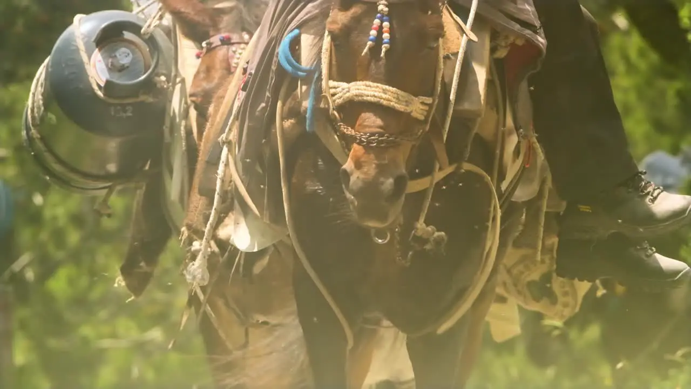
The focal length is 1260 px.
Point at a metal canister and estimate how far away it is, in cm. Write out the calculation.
Position in the image: (99, 103)
Endpoints: (70, 190), (131, 13)
Size in the image = sqrt((131 - 70)**2 + (190 - 13)**2) = 187 px
Actual size ~ 41.9 cm
Distance = focal length * actual size / size in the image = 1260 * 41.9 / 187 = 282.3 cm
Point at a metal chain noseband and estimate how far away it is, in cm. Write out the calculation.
Position in the image: (376, 137)
Endpoints: (338, 132), (417, 140)
Size in the image = sqrt((417 - 338)**2 + (140 - 132)**2) = 79 px
Actual size ~ 14.5 cm
Distance = focal length * actual size / size in the image = 1260 * 14.5 / 79 = 231.3 cm
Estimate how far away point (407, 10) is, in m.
2.337
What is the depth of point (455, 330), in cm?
268.3
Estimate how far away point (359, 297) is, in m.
2.617
